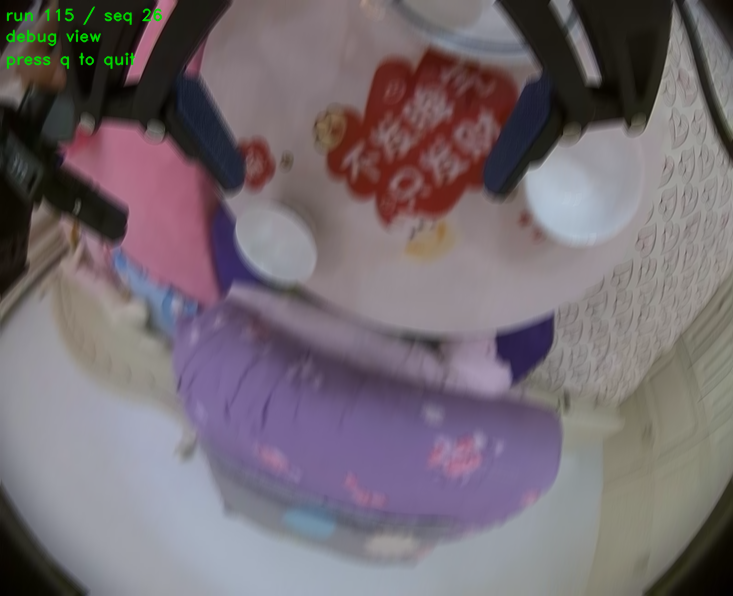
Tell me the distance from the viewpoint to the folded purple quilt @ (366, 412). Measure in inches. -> 19.2 inches.
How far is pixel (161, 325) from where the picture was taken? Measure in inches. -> 37.9 inches.
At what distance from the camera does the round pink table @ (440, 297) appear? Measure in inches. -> 14.7 inches.
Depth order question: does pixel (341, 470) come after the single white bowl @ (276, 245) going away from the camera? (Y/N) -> Y.
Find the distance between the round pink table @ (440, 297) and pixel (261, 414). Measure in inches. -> 15.8 inches.
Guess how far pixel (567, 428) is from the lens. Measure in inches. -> 35.4 inches.
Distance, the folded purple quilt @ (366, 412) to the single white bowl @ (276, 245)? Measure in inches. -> 13.3 inches.
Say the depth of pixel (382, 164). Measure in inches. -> 11.2 inches.
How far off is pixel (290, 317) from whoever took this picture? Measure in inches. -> 26.9 inches.
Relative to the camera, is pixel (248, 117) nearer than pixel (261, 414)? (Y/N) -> Y.
